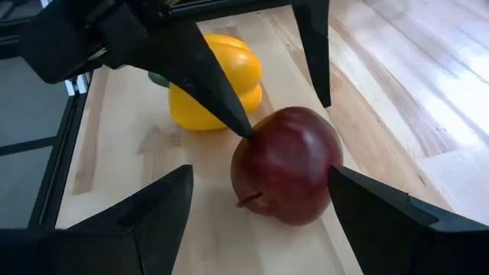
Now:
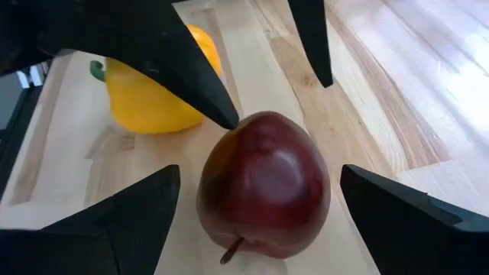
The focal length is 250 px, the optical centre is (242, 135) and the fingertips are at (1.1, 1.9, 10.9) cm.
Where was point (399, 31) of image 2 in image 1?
[402, 44]
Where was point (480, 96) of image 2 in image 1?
[479, 98]
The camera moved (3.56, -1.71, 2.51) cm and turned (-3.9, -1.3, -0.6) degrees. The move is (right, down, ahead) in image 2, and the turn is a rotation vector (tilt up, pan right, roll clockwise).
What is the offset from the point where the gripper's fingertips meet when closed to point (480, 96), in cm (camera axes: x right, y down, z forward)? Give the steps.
Match in image 1: (479, 98)
Lens distortion: small
Without the rotation = (479, 98) rotated by (3.9, 1.3, 0.6) degrees = (494, 82)
Shift in x = 494 - 480 = 14 px
Pixels from centre = 494 - 242 = 252 px
Depth = (focal length · move right - pixels from centre · move ahead) / shift = (250 · 3.56 - 252 · 2.51) / 14 = (890 - 632.52) / 14 = 257.48 / 14 = 18.4 cm
Right of the camera ≈ 17.8 cm
Down from the camera ≈ -2.9 cm
Offset = (right, down, depth) - fingertips = (17.8, -2.9, 18.4) - (1.1, 1.9, 10.9) = (16.7, -4.8, 7.5) cm
Would the fingertips close on that exact spot? no
